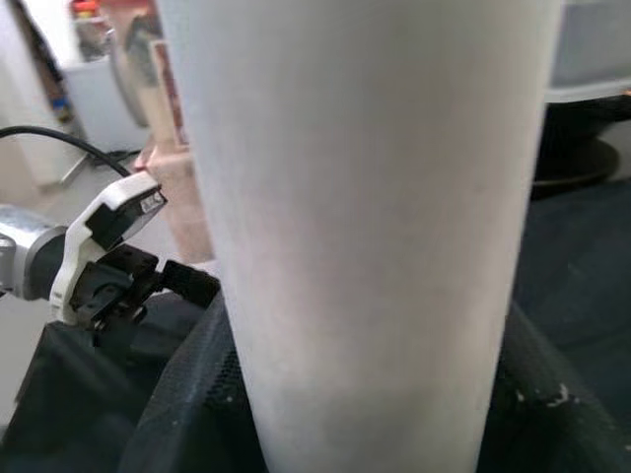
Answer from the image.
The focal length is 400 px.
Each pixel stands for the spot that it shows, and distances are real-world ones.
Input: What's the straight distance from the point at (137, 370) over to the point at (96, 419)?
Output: roughly 1.4 in
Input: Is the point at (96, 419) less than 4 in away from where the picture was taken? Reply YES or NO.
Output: NO
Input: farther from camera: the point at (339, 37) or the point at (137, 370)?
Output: the point at (137, 370)
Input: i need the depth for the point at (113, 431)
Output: roughly 9.4 in
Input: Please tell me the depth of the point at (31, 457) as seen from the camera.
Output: roughly 9.1 in
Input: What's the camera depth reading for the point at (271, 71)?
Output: roughly 1.6 in
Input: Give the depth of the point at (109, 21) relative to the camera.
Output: roughly 22.8 in
